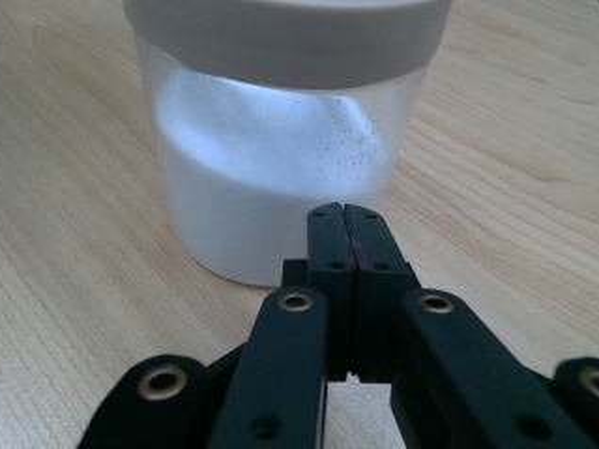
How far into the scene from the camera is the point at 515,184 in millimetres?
191

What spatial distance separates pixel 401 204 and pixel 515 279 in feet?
0.173

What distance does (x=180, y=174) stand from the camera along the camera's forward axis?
11.4cm

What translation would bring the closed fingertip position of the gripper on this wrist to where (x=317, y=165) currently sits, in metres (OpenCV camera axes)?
(-0.007, -0.021, -0.010)

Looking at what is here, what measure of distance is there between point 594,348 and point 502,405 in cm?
11.5

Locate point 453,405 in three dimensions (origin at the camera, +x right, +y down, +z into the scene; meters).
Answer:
(0.021, 0.024, 0.053)

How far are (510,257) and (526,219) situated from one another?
2.7 cm

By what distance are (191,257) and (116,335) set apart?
35mm

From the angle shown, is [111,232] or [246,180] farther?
[111,232]

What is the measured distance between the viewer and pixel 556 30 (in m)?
0.334

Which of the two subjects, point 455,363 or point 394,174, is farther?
point 394,174

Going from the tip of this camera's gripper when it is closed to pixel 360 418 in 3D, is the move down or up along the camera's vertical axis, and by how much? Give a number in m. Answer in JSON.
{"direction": "down", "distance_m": 0.048}

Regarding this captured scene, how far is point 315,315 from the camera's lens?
0.069m

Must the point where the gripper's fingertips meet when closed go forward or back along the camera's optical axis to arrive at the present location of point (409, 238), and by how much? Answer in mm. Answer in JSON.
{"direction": "forward", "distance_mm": 48}

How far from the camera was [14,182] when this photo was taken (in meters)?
0.159

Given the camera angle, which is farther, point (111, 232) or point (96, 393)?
point (111, 232)

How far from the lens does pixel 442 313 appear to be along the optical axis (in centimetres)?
6.9

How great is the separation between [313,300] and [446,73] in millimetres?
236

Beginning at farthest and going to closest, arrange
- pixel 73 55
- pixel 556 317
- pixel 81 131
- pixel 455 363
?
pixel 73 55 > pixel 81 131 > pixel 556 317 > pixel 455 363

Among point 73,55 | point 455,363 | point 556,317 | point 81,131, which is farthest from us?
point 73,55

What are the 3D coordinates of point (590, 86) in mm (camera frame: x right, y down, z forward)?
(198, -93, 270)

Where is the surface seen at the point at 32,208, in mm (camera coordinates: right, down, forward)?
(-99, -6, 152)

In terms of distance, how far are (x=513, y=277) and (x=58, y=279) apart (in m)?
0.161

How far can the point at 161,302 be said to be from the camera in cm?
13.1

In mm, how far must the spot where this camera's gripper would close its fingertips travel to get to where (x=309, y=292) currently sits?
39

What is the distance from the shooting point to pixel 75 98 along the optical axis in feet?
0.659

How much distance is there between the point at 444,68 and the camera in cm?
26.5
